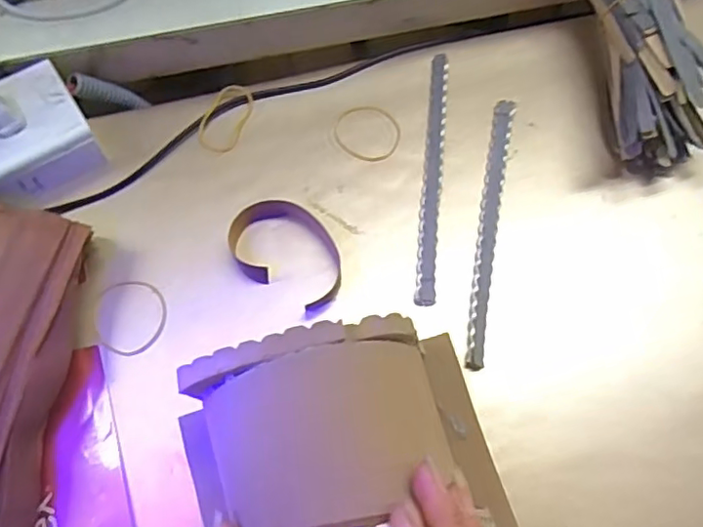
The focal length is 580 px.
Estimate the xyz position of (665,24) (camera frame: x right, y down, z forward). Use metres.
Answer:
(0.200, -0.152, 0.369)

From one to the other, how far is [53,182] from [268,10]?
192 millimetres

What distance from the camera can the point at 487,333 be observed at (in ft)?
1.180

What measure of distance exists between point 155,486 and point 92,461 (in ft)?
0.130

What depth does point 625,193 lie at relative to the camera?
15.79 inches

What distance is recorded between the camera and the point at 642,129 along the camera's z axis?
0.360 meters

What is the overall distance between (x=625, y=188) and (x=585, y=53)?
0.363 ft

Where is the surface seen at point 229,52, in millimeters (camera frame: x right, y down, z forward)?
(-90, -156, 430)

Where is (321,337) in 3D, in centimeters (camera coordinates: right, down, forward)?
(-1.3, 3.1, 24.7)

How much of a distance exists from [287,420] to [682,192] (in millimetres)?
323

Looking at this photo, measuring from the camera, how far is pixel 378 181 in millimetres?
399

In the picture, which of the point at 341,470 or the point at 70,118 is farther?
the point at 70,118

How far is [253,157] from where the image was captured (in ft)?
1.330

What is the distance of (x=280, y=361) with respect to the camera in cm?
24.2

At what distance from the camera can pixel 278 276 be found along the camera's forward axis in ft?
1.227

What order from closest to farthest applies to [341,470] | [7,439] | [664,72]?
[341,470]
[7,439]
[664,72]

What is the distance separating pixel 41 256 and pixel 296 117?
19.1cm

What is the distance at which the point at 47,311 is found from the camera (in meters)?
0.325

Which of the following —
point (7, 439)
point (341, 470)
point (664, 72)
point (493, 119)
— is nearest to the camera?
point (341, 470)

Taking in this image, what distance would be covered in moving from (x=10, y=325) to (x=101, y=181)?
12.7 centimetres

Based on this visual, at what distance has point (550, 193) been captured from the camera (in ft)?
1.305

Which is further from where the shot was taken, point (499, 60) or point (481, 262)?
point (499, 60)

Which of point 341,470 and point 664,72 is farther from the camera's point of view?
point 664,72
